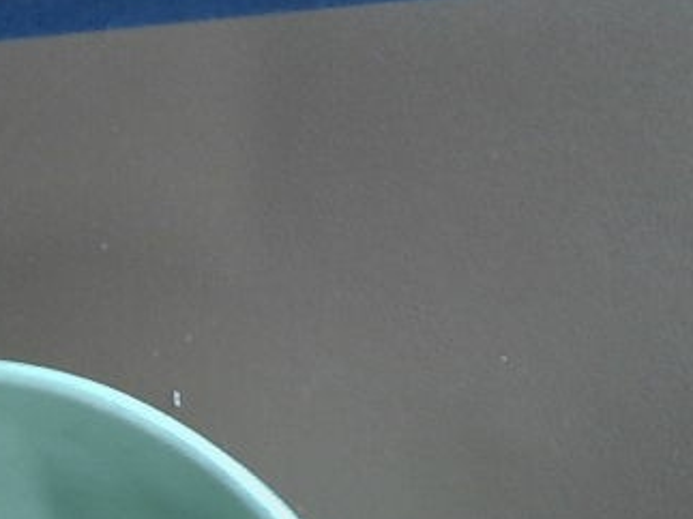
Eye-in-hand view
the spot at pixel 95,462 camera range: 18.2 cm
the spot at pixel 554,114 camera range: 18.5 cm
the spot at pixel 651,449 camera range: 17.5 cm
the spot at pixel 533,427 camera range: 17.8 cm
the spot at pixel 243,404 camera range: 18.6 cm
